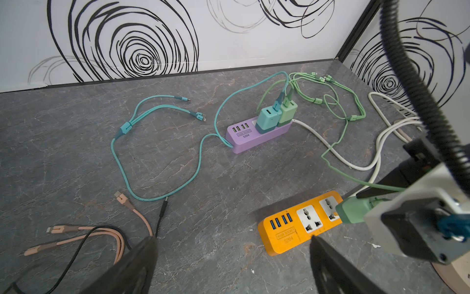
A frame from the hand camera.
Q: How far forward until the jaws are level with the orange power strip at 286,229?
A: Around 11.2 cm
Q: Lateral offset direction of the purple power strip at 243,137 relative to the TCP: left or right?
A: Right
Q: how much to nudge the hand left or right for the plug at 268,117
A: Right 7.1 cm
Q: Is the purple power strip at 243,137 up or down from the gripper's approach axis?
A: Down
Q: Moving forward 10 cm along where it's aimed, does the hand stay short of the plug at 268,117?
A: Yes
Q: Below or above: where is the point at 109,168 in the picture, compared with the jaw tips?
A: Above
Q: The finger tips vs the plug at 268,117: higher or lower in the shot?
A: Lower
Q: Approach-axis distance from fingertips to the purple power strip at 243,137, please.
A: Around 24.9 cm
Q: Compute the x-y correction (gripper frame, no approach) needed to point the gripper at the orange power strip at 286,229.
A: Right 8.4 cm, down 12.8 cm
